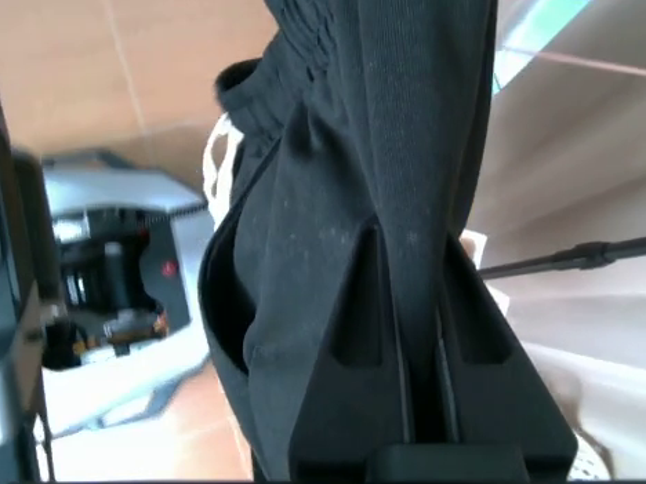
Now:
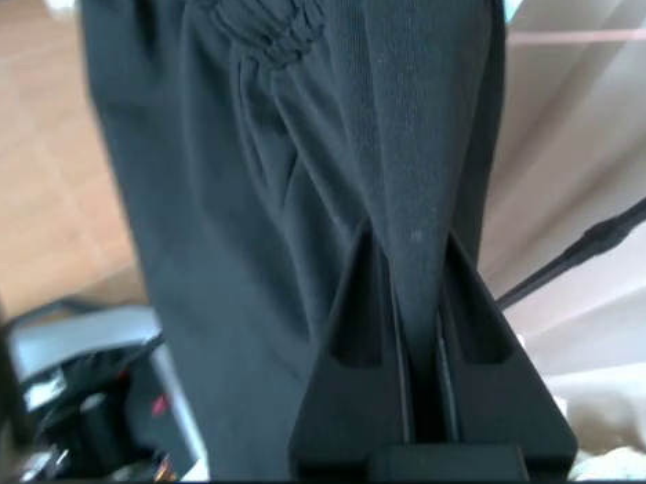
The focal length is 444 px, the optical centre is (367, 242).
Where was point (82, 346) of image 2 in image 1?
[109, 198]
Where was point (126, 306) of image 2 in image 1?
[155, 172]
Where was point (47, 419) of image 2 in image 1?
[71, 255]
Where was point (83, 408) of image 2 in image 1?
[105, 253]
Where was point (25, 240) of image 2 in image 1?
[73, 79]
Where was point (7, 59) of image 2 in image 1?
out of view
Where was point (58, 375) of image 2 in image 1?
[84, 218]
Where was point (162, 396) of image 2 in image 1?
[173, 260]
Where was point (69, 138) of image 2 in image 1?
out of view
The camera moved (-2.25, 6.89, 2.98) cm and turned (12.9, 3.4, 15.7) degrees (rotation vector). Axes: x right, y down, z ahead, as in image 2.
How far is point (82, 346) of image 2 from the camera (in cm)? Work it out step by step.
Same point in image 1: (109, 198)
Lens distortion: small
Corrected for the turn = (109, 198) rotated by (-12.9, -3.4, -15.7) degrees = (78, 377)
Parallax in y = 377 - 346 = 31 px
Pixels from centre = 377 - 242 = 135 px
Depth = (focal length * move down - pixels from centre * move ahead) / parallax = (444 * 6.89 - 135 * 2.98) / 31 = (3059.16 - 402.3) / 31 = 2656.86 / 31 = 85.7 cm
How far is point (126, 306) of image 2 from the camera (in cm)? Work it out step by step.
Same point in image 1: (155, 172)
Lens distortion: small
Corrected for the turn = (155, 172) rotated by (-12.9, -3.4, -15.7) degrees = (123, 337)
Parallax in y = 337 - 306 = 31 px
Pixels from centre = 337 - 242 = 95 px
Depth = (focal length * move down - pixels from centre * move ahead) / parallax = (444 * 6.89 - 95 * 2.98) / 31 = (3059.16 - 283.1) / 31 = 2776.06 / 31 = 89.6 cm
